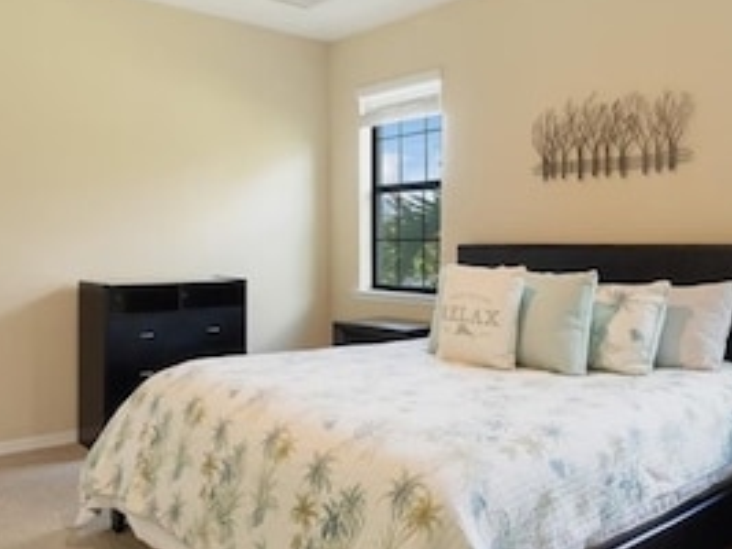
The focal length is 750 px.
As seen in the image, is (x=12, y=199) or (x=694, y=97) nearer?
(x=694, y=97)

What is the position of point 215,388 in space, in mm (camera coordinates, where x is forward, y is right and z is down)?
(2703, -501, 391)

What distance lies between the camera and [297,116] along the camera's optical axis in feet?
18.3

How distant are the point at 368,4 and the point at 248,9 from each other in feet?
2.64

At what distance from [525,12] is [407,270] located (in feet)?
6.42

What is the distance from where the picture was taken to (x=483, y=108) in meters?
4.48

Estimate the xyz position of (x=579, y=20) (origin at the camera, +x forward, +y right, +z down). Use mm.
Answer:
(3886, 1171, -1373)

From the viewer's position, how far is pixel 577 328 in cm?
297

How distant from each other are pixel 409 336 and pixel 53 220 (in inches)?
85.6

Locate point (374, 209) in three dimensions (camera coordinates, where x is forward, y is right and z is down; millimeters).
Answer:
(5562, 100, -485)

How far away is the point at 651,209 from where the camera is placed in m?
3.58

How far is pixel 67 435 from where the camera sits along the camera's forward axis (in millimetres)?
4704

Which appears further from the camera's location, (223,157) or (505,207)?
(223,157)

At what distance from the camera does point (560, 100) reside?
13.2 ft

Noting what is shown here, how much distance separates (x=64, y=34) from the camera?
460 cm

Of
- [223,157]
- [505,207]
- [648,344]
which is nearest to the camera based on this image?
[648,344]

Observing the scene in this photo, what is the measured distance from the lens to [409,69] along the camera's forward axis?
16.4 ft

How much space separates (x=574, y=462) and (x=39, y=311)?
3.55 m

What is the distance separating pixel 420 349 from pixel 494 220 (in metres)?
1.23

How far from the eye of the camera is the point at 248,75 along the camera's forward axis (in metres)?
5.32

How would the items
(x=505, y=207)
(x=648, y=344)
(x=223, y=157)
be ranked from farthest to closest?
(x=223, y=157), (x=505, y=207), (x=648, y=344)

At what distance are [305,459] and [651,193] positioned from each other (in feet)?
7.69

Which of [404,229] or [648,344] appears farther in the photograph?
[404,229]
